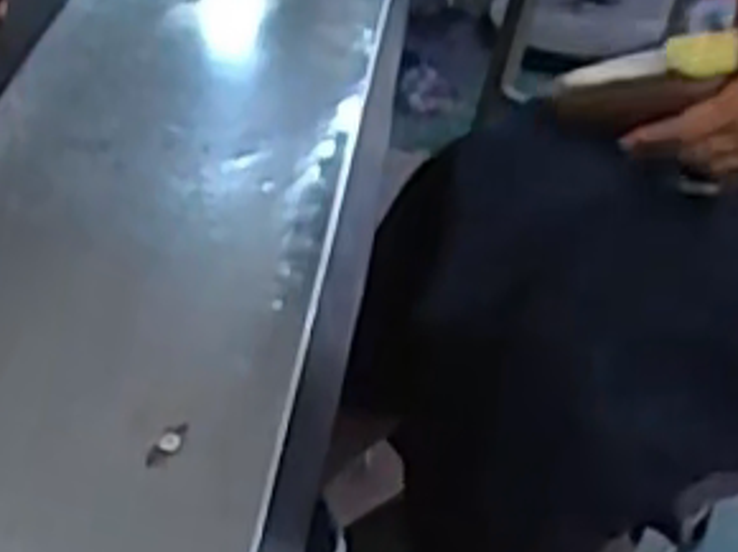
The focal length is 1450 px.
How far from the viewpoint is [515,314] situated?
3.278 feet

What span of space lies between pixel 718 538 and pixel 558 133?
0.577 metres

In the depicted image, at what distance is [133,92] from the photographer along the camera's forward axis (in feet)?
3.013

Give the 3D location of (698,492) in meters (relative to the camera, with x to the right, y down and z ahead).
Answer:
(0.236, 0.156, 1.055)

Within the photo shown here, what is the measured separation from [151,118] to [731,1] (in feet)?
1.551

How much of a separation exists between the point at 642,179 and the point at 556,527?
27.0 cm

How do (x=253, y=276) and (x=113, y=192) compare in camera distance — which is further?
(x=113, y=192)

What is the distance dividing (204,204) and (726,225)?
43.4cm

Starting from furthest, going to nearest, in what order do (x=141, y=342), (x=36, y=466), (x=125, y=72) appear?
(x=125, y=72) > (x=141, y=342) > (x=36, y=466)

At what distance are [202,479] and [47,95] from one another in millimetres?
401

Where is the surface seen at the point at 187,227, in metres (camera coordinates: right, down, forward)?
(-0.099, -0.026, 0.786)

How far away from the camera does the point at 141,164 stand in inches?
32.92

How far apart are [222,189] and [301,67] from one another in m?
0.216

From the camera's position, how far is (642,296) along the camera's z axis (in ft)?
3.332

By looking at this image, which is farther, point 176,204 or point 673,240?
point 673,240

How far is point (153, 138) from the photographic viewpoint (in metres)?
0.862

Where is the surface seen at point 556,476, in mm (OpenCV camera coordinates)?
(131, 141, 1027)

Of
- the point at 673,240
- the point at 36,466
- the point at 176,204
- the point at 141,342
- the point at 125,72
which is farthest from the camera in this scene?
the point at 673,240

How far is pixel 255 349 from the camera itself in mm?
687

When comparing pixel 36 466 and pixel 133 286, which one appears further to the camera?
pixel 133 286

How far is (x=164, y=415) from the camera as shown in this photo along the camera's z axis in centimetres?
62.1

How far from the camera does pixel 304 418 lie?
83.7cm

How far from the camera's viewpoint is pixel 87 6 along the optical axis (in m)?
1.063
